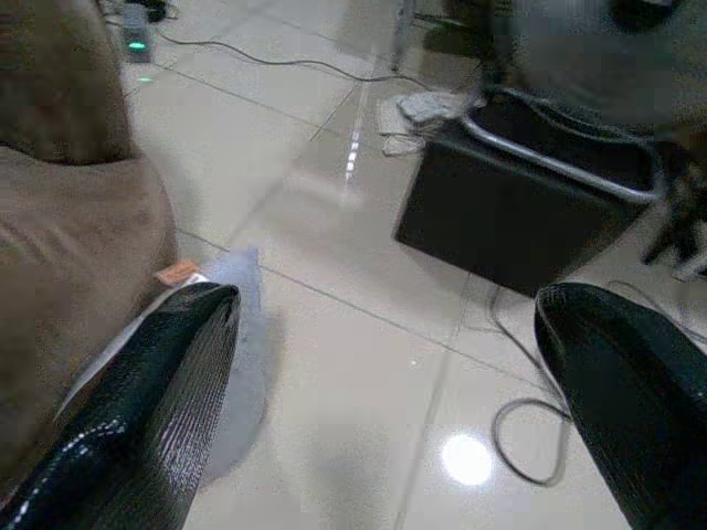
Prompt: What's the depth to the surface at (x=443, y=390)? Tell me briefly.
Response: In camera coordinates, the surface at (x=443, y=390) has a depth of 0.863 m.

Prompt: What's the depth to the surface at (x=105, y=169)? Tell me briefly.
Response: In camera coordinates, the surface at (x=105, y=169) has a depth of 0.614 m.

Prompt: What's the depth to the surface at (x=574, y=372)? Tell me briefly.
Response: In camera coordinates, the surface at (x=574, y=372) has a depth of 0.088 m.

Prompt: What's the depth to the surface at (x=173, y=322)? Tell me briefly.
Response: In camera coordinates, the surface at (x=173, y=322) has a depth of 0.075 m.

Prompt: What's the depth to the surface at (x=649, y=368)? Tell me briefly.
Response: In camera coordinates, the surface at (x=649, y=368) has a depth of 0.067 m.

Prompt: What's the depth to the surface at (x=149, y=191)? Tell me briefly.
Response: In camera coordinates, the surface at (x=149, y=191) has a depth of 0.619 m.

